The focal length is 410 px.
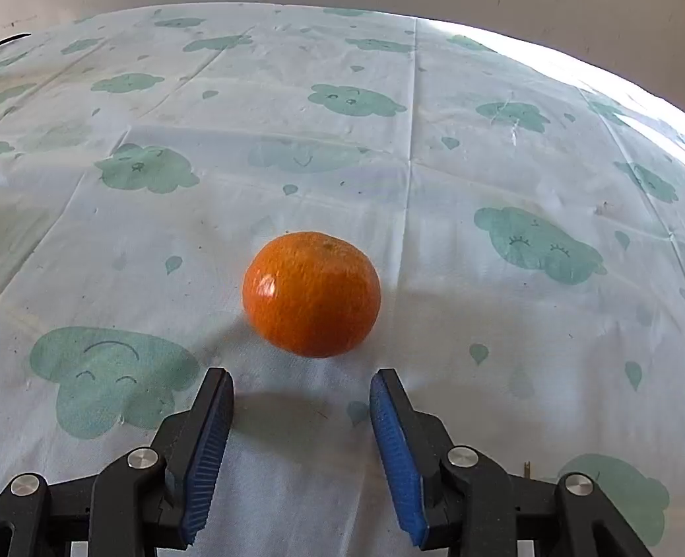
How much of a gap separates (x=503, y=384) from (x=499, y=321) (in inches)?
1.04

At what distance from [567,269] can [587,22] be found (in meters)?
0.785

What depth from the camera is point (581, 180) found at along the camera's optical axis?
8.63 inches

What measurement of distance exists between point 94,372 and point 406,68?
0.305 meters

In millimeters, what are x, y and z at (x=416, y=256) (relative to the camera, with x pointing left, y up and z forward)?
(-31, 9, 165)

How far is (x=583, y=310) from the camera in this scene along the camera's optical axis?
154mm

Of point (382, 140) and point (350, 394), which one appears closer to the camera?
point (350, 394)

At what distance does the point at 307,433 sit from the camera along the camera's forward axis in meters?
0.116

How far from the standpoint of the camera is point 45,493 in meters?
0.056

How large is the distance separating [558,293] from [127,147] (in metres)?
0.238

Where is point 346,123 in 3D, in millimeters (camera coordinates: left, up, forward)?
(-4, 92, 229)

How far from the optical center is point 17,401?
0.348ft

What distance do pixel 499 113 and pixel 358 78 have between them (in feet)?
0.351

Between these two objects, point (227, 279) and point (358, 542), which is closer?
point (358, 542)

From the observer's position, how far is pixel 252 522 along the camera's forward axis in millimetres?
97

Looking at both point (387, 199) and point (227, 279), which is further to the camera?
point (387, 199)

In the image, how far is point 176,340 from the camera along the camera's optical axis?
13.1cm

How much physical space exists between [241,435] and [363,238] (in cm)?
9.3

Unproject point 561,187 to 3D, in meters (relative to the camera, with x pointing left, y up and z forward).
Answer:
(-0.130, 0.052, 0.210)

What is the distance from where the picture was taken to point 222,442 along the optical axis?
0.099 m

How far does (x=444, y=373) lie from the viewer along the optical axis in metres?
0.132

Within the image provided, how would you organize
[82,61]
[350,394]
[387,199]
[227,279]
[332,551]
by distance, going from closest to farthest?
[332,551] < [350,394] < [227,279] < [387,199] < [82,61]

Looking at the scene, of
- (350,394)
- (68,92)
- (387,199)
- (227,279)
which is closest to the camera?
(350,394)
